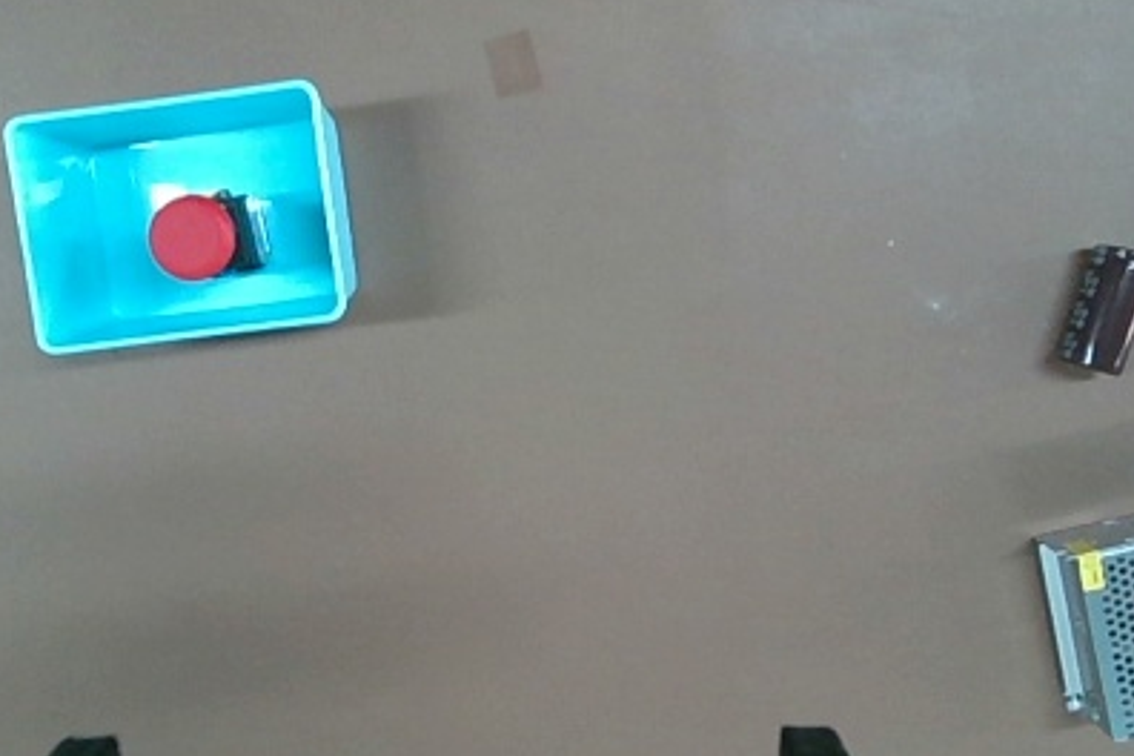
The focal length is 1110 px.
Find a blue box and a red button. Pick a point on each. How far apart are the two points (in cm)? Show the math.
Blue box: at (95, 170), depth ≈ 56.8 cm
Red button: at (190, 233), depth ≈ 49.6 cm
Difference across the image ≈ 8.1 cm
Depth difference = 56.8 - 49.6 = 7.2 cm
Distance = √(difference across the image² + depth difference²) = √(8.1² + 7.2²) = 10.8 cm
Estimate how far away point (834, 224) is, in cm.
56.3
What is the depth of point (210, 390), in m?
0.581
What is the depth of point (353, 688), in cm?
59.5
